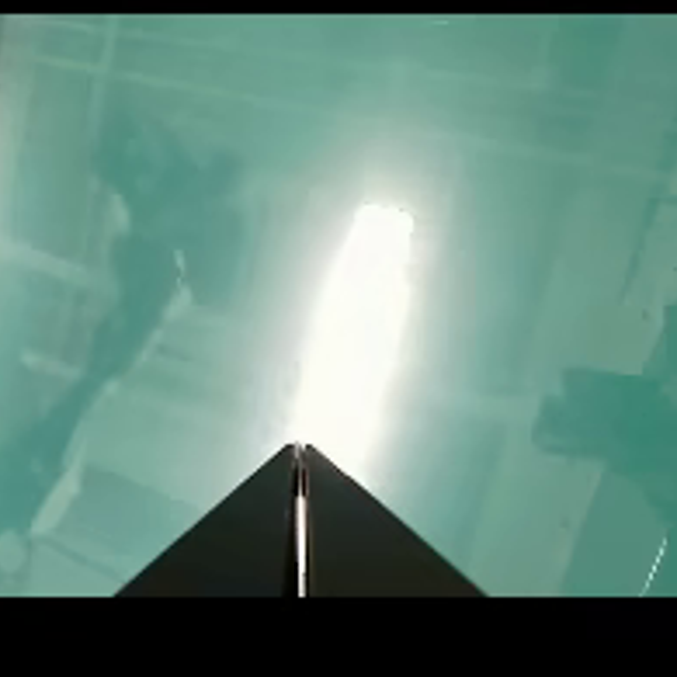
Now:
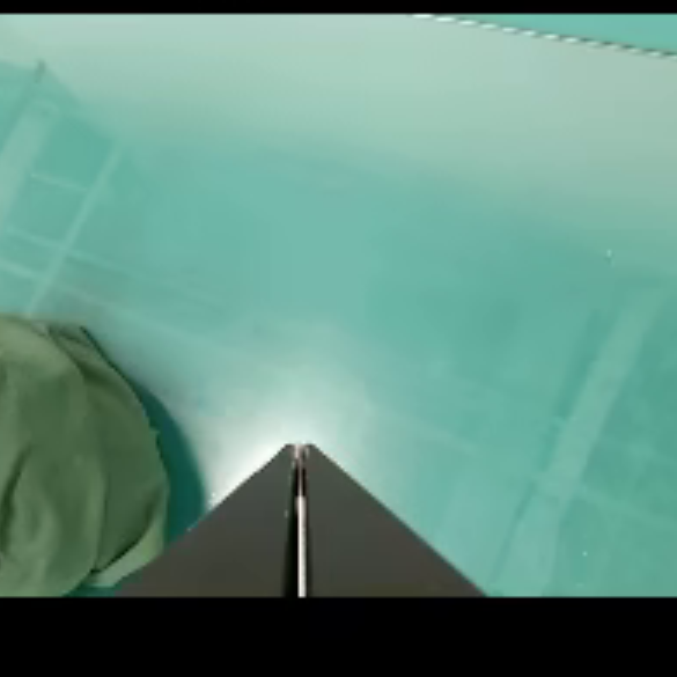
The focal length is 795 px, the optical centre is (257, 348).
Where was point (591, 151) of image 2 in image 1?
out of view
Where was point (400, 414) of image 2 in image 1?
[393, 113]
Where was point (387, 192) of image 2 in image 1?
out of view
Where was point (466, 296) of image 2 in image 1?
out of view
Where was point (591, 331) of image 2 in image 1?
out of view
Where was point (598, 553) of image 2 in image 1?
out of view
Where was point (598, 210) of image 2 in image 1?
out of view
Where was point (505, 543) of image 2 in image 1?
[566, 271]
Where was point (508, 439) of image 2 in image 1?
[558, 113]
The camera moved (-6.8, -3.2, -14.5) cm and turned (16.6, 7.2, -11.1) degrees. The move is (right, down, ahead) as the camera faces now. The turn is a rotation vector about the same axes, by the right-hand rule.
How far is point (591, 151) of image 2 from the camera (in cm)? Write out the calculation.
In image 1: out of view, so can't triangulate
Estimated depth ≈ 49.6 cm
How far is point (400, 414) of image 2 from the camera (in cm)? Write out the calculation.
In image 1: (393, 113)
Lens distortion: small
Corrected for the turn = (393, 113) rotated by (-16.6, -7.2, 11.1) degrees = (307, 370)
Disparity in x = 307 - 400 = -93 px
Pixels from centre = 307 - 257 = 50 px
Depth = (focal length · move right - pixels from centre · move ahead) / disparity = (795 · (-6.8) - 50 · (-14.5)) / (-93) = (-5406 - (-725)) / (-93) = -4681 / (-93) = 50.3 cm
